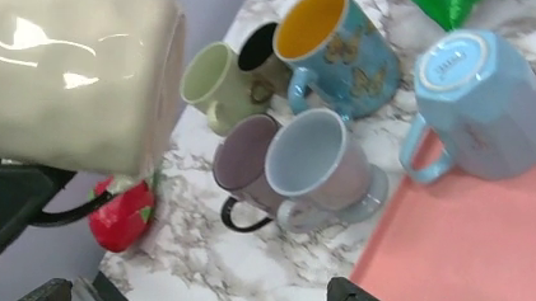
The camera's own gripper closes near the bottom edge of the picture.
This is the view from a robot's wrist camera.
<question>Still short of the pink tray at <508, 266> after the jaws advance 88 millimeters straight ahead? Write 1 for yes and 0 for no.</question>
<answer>1</answer>
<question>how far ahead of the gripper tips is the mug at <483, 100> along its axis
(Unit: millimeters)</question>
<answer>Looks like 201 millimeters.</answer>
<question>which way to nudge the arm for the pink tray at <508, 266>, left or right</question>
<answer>Right, no doubt.</answer>
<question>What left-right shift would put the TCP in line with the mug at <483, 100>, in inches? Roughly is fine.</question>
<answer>My estimate is 7 inches right.</answer>
